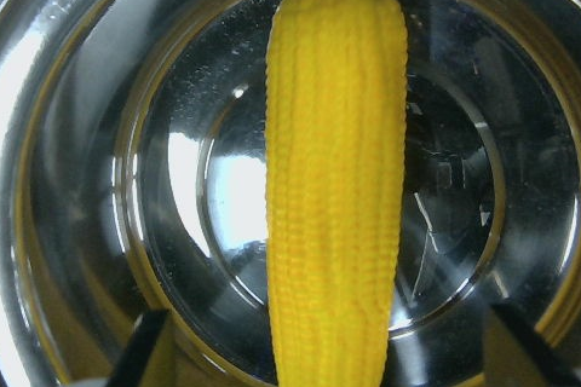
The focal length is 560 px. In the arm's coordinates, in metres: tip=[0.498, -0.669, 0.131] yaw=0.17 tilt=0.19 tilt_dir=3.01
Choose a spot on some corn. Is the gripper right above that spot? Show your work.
Corn: pixel (337, 45)
Spot straight below the gripper: (338, 284)
Offset right in the picture ≈ 0.002 m
Offset up in the picture ≈ 0.081 m
Picture right, in the arm's axes = (cos(yaw), sin(yaw)) = (cos(0.17), sin(0.17)) = (0.986, 0.169)
Picture up, in the arm's axes = (-sin(yaw), cos(yaw)) = (-0.169, 0.986)
Move = offset right × picture right + offset up × picture up = 0.002 × (0.986, 0.169) + 0.081 × (-0.169, 0.986) = (-0.012, 0.080) m
Goal = tip + move = (0.498, -0.669) + (-0.012, 0.080) = (0.486, -0.589) m
Length of the move = √((-0.012)² + 0.080²) = 0.081 m
Lined up (within 0.02 m)? 0.081 ≥ 0.02, so no
